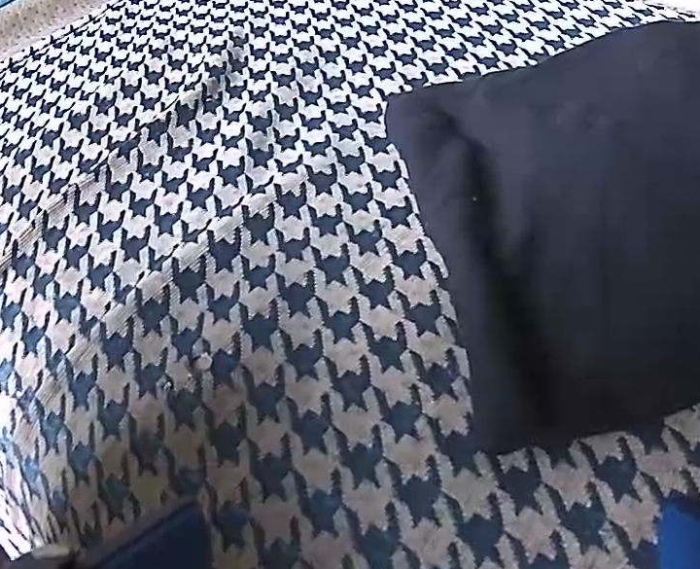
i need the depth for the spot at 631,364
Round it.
24 centimetres, roughly.
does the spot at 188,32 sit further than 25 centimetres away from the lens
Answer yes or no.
Yes
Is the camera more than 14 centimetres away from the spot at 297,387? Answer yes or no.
Yes
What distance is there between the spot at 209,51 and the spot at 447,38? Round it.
That's roughly 17 centimetres.
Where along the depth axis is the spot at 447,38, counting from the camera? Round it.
I'd estimate 47 centimetres.
